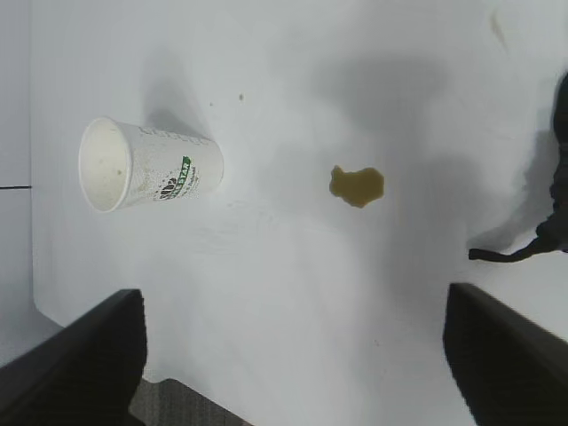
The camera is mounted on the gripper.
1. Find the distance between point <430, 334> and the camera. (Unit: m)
0.325 meters
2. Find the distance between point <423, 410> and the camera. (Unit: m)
0.330 meters
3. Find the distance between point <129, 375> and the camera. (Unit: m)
0.110 meters
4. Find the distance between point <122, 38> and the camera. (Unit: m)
0.575 meters
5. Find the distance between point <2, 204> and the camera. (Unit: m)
0.765 meters
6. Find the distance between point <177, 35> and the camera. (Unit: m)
0.505 meters
